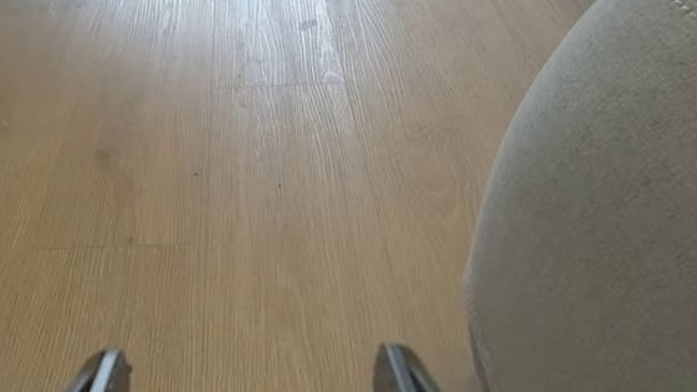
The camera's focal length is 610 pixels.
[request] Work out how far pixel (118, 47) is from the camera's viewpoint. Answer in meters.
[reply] Roughly 0.873m.
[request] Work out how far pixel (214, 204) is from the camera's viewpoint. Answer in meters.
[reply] Roughly 0.633m.
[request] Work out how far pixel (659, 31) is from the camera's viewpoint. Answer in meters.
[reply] Roughly 0.265m.
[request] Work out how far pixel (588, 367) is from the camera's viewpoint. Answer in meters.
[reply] Roughly 0.269m.
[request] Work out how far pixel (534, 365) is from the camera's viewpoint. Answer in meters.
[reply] Roughly 0.312m.
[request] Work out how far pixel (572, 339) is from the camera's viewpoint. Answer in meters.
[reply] Roughly 0.281m.
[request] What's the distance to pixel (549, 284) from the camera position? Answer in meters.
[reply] Roughly 0.301m.
